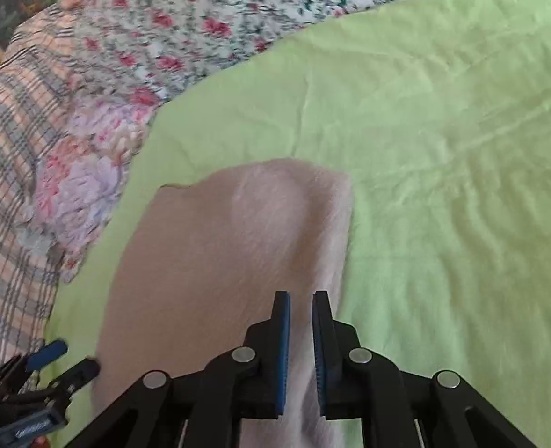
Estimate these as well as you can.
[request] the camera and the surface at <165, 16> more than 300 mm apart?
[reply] Yes.
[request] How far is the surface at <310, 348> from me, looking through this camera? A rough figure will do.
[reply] Around 12 cm.
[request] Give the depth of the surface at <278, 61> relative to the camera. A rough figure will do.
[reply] Around 37 cm.
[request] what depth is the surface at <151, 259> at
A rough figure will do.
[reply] Around 21 cm.
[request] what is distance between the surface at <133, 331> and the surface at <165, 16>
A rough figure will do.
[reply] Around 47 cm.
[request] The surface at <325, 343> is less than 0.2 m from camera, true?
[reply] Yes.
